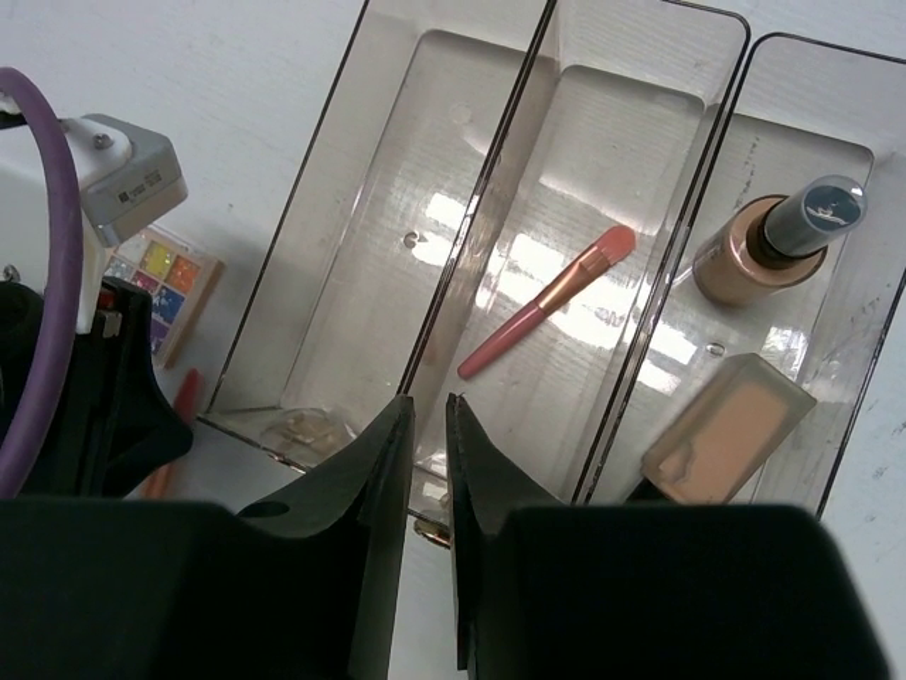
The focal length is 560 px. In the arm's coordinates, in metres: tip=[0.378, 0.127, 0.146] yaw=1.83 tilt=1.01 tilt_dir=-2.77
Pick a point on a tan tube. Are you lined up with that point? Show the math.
Tan tube: at (725, 428)
Where the gripper would land, going straight down: (488, 411)
Error right in the image ≈ 0.103 m
Error up in the image ≈ -0.007 m
Image right, in the arm's axes = (cos(yaw), sin(yaw)) = (cos(1.83), sin(1.83)) = (-0.256, 0.967)
Image up, in the arm's axes = (-sin(yaw), cos(yaw)) = (-0.967, -0.256)
Move = error right × image right + error up × image up = 0.103 × (-0.256, 0.967) + (-0.007) × (-0.967, -0.256) = (-0.020, 0.101) m
New position = tip + move = (0.378, 0.127) + (-0.020, 0.101) = (0.358, 0.228) m
Length of the move = √((-0.020)² + 0.101²) = 0.103 m
Lined up (within 0.02 m)? 0.103 ≥ 0.02, so no
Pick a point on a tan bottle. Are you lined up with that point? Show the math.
Tan bottle: at (772, 244)
Where the gripper would land, going straight down: (488, 411)
Error right in the image ≈ 0.110 m
Error up in the image ≈ 0.060 m
Image right, in the arm's axes = (cos(yaw), sin(yaw)) = (cos(1.83), sin(1.83)) = (-0.256, 0.967)
Image up, in the arm's axes = (-sin(yaw), cos(yaw)) = (-0.967, -0.256)
Move = error right × image right + error up × image up = 0.110 × (-0.256, 0.967) + 0.060 × (-0.967, -0.256) = (-0.086, 0.091) m
New position = tip + move = (0.378, 0.127) + (-0.086, 0.091) = (0.292, 0.218) m
Length of the move = √((-0.086)² + 0.091²) = 0.125 m
Lined up (within 0.02 m)? 0.125 ≥ 0.02, so no
